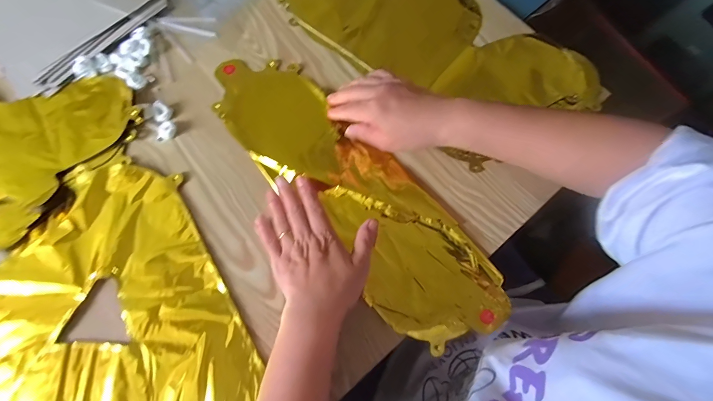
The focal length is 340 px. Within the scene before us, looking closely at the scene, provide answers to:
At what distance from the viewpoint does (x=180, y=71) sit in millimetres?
449

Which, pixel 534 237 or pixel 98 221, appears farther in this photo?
pixel 534 237

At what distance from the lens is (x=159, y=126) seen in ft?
1.377

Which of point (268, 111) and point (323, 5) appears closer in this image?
point (268, 111)

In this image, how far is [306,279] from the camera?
325 millimetres

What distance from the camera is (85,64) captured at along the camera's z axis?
1.427 feet

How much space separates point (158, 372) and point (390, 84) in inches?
14.87

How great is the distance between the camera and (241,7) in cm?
48.2

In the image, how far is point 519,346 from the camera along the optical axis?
0.947ft

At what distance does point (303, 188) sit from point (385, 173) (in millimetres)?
102

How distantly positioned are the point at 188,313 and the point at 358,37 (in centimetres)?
40.4

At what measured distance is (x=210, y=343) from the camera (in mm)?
349

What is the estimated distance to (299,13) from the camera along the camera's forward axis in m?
0.482

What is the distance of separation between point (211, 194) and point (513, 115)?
0.342 meters

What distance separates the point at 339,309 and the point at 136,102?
0.363 metres

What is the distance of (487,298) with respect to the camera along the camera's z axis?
1.200 ft

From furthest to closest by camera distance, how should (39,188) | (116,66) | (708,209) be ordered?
(116,66) → (39,188) → (708,209)

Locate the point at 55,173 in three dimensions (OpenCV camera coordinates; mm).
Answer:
(-350, -32, 392)

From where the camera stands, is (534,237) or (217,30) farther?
(534,237)

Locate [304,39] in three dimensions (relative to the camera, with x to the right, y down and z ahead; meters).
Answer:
(-0.073, -0.226, 0.472)

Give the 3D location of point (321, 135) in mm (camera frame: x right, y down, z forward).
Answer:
(-43, -81, 417)

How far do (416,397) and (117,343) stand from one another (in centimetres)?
33.1

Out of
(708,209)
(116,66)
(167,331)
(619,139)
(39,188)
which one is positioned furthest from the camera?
(116,66)
